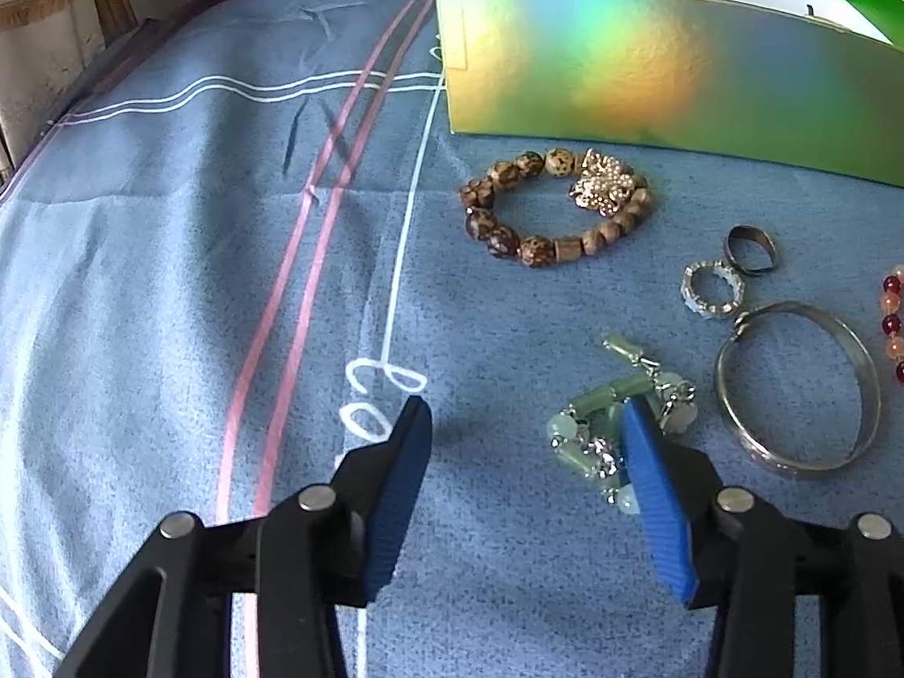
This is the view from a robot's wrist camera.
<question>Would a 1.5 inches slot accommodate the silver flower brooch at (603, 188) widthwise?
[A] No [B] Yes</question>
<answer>[B]</answer>
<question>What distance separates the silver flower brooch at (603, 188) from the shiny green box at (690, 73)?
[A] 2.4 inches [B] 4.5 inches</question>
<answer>[A]</answer>
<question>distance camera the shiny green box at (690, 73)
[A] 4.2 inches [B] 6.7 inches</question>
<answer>[B]</answer>
